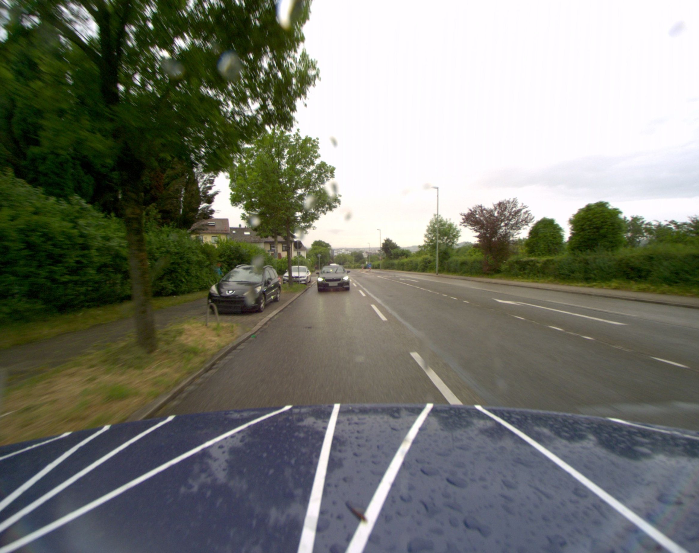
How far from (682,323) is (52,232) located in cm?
1554

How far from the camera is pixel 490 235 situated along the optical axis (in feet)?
81.7

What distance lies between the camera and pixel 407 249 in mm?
64111

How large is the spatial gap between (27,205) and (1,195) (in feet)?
1.51

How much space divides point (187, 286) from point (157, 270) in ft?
7.49

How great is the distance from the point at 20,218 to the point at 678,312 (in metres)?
17.6

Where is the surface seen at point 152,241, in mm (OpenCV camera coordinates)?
(-7572, -1363, 10156)

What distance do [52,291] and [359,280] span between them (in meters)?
19.8

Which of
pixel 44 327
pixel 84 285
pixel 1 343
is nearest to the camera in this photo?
pixel 1 343

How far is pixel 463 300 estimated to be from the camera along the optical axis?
36.2 ft

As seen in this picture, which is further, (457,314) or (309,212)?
(309,212)

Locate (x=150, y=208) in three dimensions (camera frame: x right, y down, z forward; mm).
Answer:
(-8112, -2751, 10725)

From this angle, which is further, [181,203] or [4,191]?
[181,203]

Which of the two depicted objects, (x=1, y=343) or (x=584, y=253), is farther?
(x=584, y=253)

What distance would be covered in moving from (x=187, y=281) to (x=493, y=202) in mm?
24230

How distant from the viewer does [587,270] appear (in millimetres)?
15733

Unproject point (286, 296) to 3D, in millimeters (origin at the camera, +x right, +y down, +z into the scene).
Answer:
(-3331, 1039, 14337)

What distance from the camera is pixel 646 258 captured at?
1265 centimetres

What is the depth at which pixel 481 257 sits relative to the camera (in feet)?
88.4

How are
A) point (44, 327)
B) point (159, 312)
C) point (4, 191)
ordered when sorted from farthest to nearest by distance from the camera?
1. point (159, 312)
2. point (44, 327)
3. point (4, 191)

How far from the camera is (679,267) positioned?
458 inches

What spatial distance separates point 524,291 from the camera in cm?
1471

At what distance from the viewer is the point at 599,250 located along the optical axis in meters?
16.2
